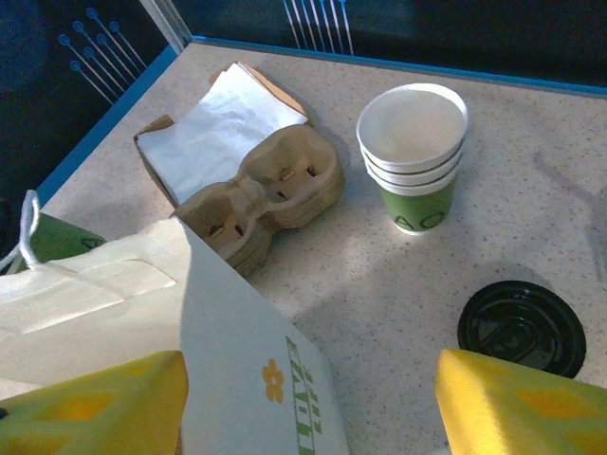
Distance of the pulp cup carrier at (274,185) from the lens in cm?
Answer:
45.3 centimetres.
Is point (87,305) more than 40 centimetres from where the picture was taken? Yes or no?
Answer:
No.
What's the distance from my viewpoint to the loose black lid at (522,326) in cm?
Answer:
31.1 centimetres.
Nearer to camera: point (138,56), or point (432,277)?
Answer:
Point (432,277).
How far is it from the pulp cup carrier at (274,185) over to the loose black lid at (522,326) in cm?
Answer:
29.6 centimetres.
Which is the more faraway one, point (155,433) or point (484,28)?
Answer:
Point (484,28).
